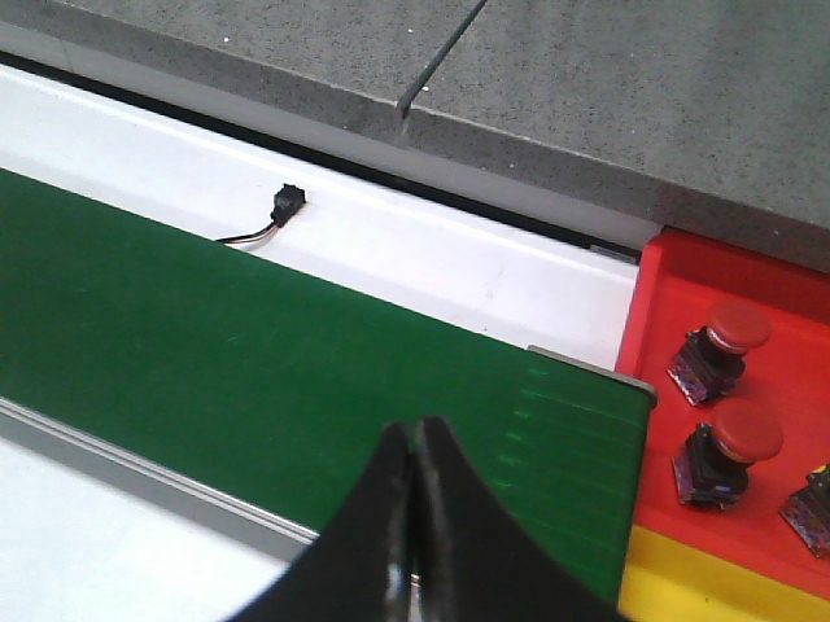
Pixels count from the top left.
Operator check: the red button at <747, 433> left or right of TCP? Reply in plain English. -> My answer: right.
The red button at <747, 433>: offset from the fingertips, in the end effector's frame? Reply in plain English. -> Move the gripper 0.177 m right, 0.120 m down and 0.203 m forward.
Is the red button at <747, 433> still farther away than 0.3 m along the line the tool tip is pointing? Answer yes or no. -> no
